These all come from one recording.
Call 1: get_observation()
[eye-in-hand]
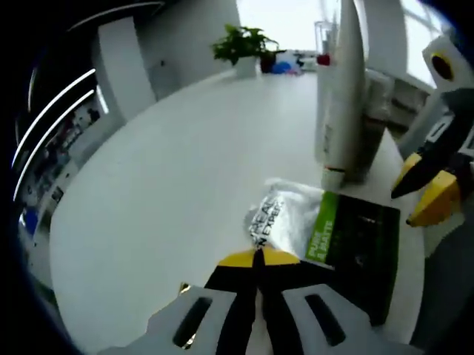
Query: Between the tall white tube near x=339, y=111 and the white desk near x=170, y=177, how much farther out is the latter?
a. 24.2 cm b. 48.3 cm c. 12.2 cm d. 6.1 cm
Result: c
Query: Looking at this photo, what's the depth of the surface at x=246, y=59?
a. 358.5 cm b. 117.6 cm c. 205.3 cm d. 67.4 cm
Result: d
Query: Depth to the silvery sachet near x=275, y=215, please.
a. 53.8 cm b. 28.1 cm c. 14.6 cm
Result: c
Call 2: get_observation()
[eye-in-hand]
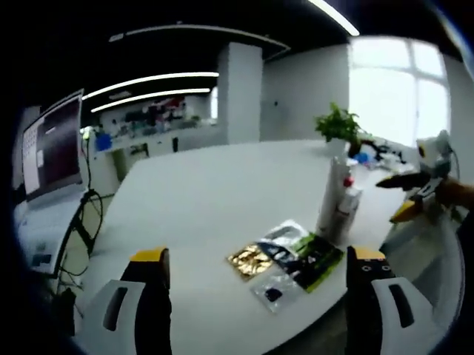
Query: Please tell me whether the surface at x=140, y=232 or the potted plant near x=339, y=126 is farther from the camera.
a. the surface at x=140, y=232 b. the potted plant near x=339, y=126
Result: b
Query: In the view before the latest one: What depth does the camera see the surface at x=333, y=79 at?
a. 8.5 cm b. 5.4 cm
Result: a
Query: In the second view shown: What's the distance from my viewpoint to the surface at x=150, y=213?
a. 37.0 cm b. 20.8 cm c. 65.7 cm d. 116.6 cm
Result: a
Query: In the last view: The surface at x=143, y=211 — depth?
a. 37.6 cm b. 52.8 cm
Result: a
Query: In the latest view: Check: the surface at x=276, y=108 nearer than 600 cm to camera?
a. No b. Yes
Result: b
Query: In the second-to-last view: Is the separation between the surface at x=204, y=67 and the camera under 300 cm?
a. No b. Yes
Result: b
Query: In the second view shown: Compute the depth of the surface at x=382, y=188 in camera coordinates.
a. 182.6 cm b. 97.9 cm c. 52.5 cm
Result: c
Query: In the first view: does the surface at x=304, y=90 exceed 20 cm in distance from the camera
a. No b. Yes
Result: b
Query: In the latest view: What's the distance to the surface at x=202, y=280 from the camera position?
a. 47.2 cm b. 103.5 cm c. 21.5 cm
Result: c
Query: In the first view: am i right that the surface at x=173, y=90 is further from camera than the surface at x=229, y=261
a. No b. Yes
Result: b
